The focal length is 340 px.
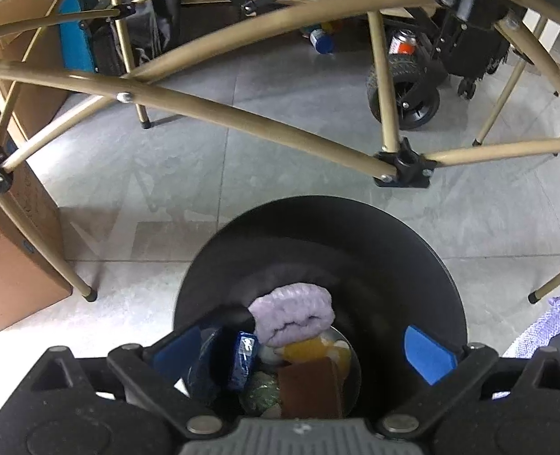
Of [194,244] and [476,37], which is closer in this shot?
[194,244]

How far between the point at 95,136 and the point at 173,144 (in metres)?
0.225

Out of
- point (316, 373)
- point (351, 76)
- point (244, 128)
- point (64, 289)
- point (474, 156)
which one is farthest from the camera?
point (351, 76)

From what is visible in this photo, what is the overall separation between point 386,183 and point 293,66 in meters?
0.760

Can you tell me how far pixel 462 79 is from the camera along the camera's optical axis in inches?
36.73

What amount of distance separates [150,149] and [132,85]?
0.550 meters

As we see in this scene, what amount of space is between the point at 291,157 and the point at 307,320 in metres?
0.392

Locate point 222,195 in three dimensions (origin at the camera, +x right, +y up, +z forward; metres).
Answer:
(-0.108, 0.060, 0.624)

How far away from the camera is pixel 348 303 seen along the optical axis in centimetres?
40.7

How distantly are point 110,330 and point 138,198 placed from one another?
262 mm

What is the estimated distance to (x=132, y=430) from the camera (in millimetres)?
53

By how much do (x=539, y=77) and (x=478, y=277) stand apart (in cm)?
128.6

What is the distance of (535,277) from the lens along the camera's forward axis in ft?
1.788

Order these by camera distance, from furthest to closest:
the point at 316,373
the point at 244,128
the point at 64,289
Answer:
the point at 64,289 → the point at 316,373 → the point at 244,128

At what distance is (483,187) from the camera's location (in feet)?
2.189

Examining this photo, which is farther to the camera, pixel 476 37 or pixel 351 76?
pixel 351 76

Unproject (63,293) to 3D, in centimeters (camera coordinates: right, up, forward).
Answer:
(-37.5, -10.7, 48.4)

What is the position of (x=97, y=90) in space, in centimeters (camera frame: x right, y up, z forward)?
(-11.7, 8.7, 17.7)

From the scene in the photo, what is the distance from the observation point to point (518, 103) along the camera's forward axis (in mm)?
912

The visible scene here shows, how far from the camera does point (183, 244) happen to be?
22.19 inches

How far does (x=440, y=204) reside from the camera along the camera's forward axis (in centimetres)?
63.2

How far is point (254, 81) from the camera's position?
834 millimetres

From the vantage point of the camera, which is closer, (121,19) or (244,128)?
(244,128)
